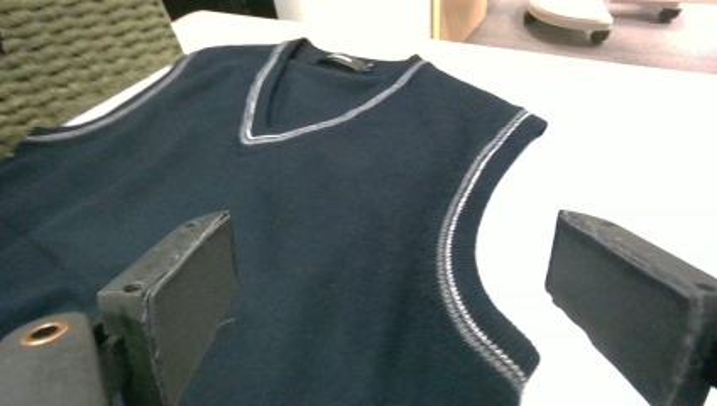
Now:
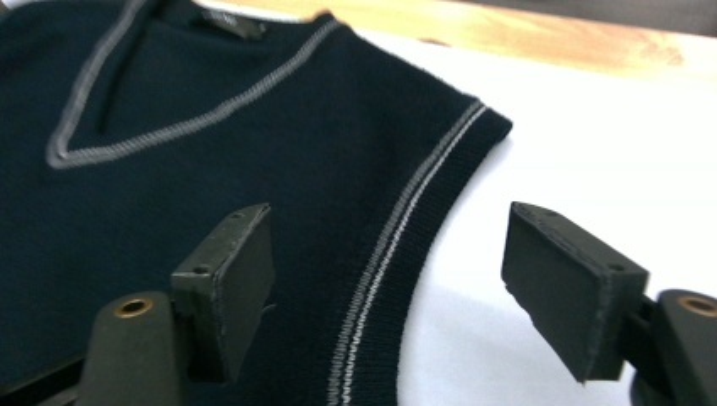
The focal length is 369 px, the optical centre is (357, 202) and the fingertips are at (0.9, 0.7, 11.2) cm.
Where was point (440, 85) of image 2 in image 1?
[497, 100]
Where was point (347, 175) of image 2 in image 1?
[437, 151]
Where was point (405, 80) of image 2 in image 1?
[473, 96]
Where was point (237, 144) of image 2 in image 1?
[362, 134]
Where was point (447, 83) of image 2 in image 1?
[502, 99]
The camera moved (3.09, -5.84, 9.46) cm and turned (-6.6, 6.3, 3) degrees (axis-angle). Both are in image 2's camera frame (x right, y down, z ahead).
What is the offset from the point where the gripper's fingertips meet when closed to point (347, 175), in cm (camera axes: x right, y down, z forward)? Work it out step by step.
Match in image 1: (437, 151)
Lens distortion: small
With the camera's turn undone = (437, 151) rotated by (6.6, -6.3, -3) degrees = (393, 105)
Disparity in y = 105 - 175 = -70 px
Pixels from centre = 105 - 202 = -97 px
Depth = (focal length * move down - pixels from centre * move ahead) / disparity = (369 * (-5.84) - (-97) * 9.46) / (-70) = (-2154.96 - (-917.62)) / (-70) = -1237.34 / (-70) = 17.7 cm
Right of the camera = (x - centre x) * depth / focal length = (347 - 357) * 17.7 / 369 = -0.5 cm
Down from the camera = (y - centre y) * depth / focal length = (175 - 202) * 17.7 / 369 = -1.3 cm
Offset = (right, down, depth) - fingertips = (-0.5, -1.3, 17.7) - (0.9, 0.7, 11.2) = (-1.4, -2.0, 6.5) cm
Is that point where the fingertips would close? no
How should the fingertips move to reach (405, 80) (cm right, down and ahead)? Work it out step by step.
Match in image 1: (473, 96)
Lens distortion: small
With the camera's turn undone = (473, 96) rotated by (6.6, -6.3, -3) degrees = (427, 47)
Disparity in y = 47 - 80 = -33 px
Pixels from centre = 47 - 202 = -155 px
Depth = (focal length * move down - pixels from centre * move ahead) / disparity = (369 * (-5.84) - (-155) * 9.46) / (-33) = (-2154.96 - (-1466.3)) / (-33) = -688.66 / (-33) = 20.9 cm
Right of the camera = (x - centre x) * depth / focal length = (405 - 357) * 20.9 / 369 = 2.7 cm
Down from the camera = (y - centre y) * depth / focal length = (80 - 202) * 20.9 / 369 = -6.9 cm
Offset = (right, down, depth) - fingertips = (2.7, -6.9, 20.9) - (0.9, 0.7, 11.2) = (1.8, -7.6, 9.7) cm
Is that point where the fingertips would close? no
